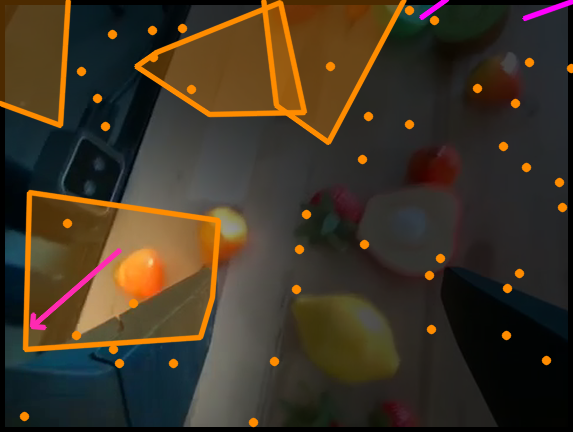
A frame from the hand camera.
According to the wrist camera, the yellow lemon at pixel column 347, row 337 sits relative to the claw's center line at 0.068 m down.
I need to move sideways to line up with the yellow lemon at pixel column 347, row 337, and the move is 0.012 m to the right.
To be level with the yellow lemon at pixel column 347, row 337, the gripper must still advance 0.061 m.
